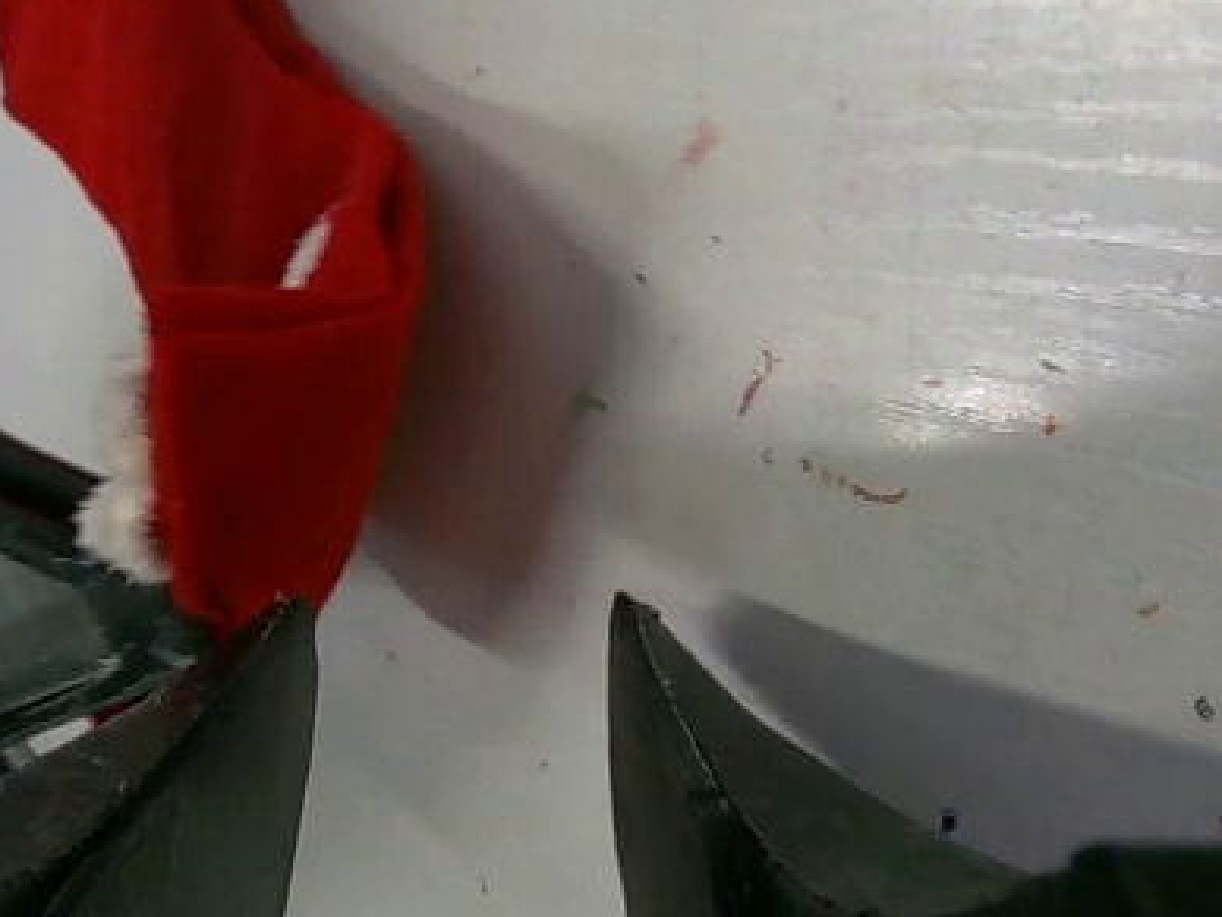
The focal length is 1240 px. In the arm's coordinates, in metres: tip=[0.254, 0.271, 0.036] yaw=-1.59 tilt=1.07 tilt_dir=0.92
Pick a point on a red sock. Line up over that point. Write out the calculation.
Red sock: pixel (155, 61)
Where the gripper would land: (628, 586)
Offset right in the image ≈ -0.108 m
Offset up in the image ≈ 0.066 m
Image right, in the arm's axes = (cos(yaw), sin(yaw)) = (cos(-1.59), sin(-1.59)) = (-0.019, -1.000)
Image up, in the arm's axes = (-sin(yaw), cos(yaw)) = (1.000, -0.019)
Move = offset right × image right + offset up × image up = -0.108 × (-0.019, -1.000) + 0.066 × (1.000, -0.019) = (0.068, 0.107) m
Target = tip + move = (0.254, 0.271) + (0.068, 0.107) = (0.322, 0.378) m
Length of the move = √(0.068² + 0.107²) = 0.127 m
Lined up before moving (within 0.02 m)? 0.127 ≥ 0.02, so no
